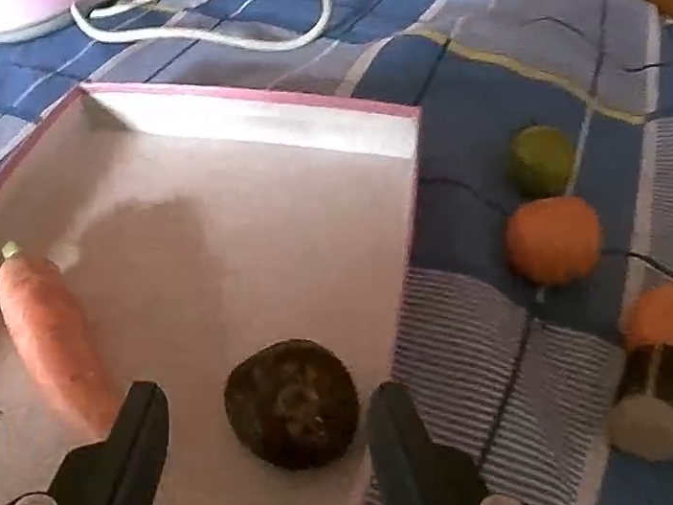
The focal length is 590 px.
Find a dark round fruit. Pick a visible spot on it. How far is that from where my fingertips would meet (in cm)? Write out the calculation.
Where the fingertips would meet: pixel (272, 401), depth ~ 12.9 cm
Dark round fruit: pixel (295, 405), depth ~ 17.4 cm
Forward = object depth - fingertip depth = 17.4 - 12.9 = 4.5 cm
Right of the fingertips ~ 0.7 cm
Down from the fingertips ~ 1.4 cm
Total distance = sqrt(forward**2 + right**2 + down**2) = sqrt(4.5**2 + 0.7**2 + 1.4**2) = 4.8 cm
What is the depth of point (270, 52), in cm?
36.5
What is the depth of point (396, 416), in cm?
10.2
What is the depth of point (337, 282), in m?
0.234
